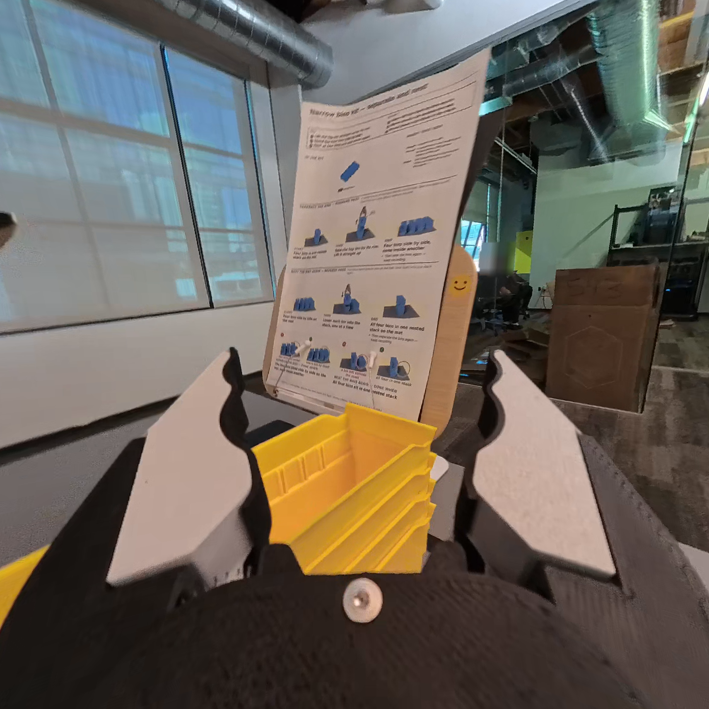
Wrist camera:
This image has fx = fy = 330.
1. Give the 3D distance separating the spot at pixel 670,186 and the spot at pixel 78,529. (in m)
Estimated: 7.024 m.
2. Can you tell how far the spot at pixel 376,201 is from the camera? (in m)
Looks like 0.450 m.
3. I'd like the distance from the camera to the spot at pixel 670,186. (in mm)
Roughly 4740 mm.
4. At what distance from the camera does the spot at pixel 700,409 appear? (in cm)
It's roughly 213.5 cm from the lens.
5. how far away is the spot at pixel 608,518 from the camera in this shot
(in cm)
Approximately 6.2 cm.
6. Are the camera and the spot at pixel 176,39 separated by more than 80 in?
Yep.
